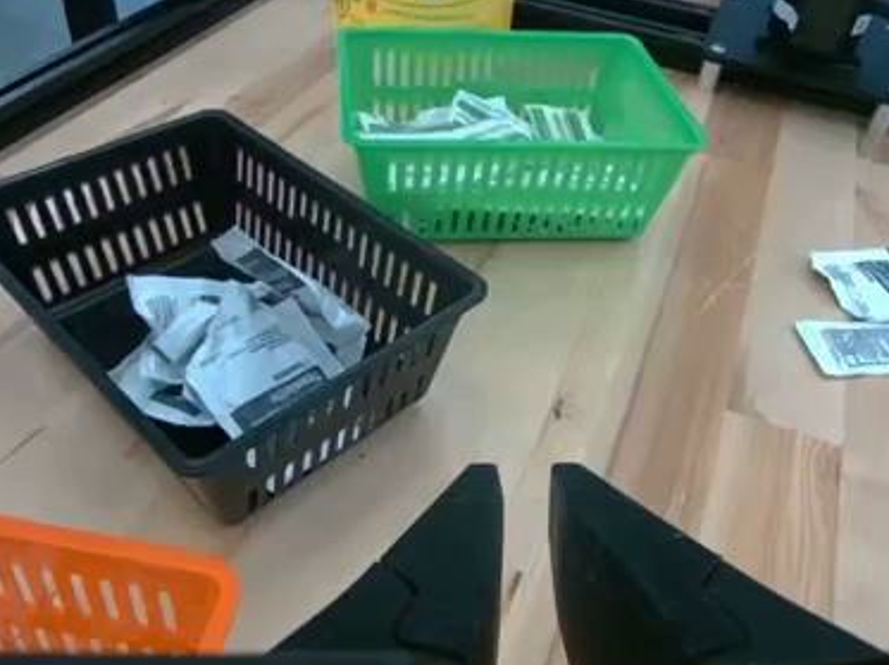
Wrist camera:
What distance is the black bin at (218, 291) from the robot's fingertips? About 20.3 centimetres
